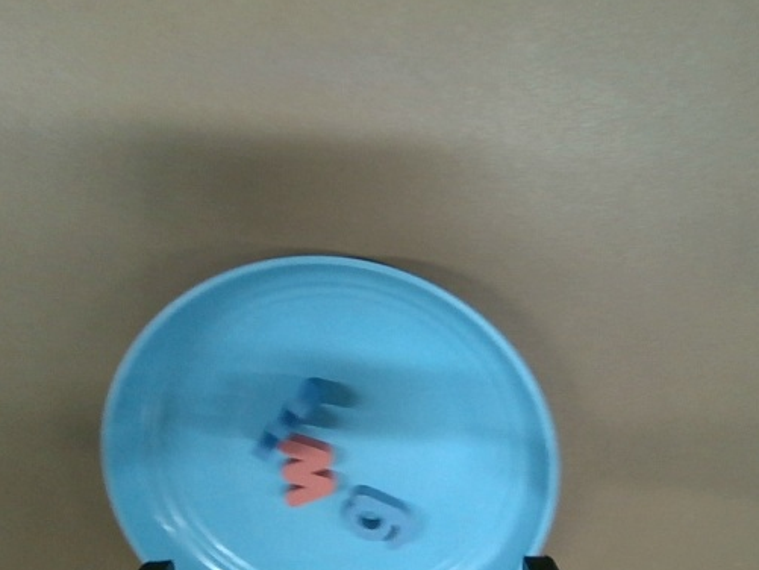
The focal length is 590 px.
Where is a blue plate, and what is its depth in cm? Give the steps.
Position in the image: (427, 429)
Opposite edges: (103, 457), (556, 457)
Size in pixels = 556 − 103 = 453 px
True size ≈ 19.6 cm
Depth = focal length × true size ÷ size in pixels = 590 × 19.6 ÷ 453 = 25.5 cm
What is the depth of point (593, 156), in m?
0.230
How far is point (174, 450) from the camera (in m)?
0.272
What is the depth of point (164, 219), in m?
0.246
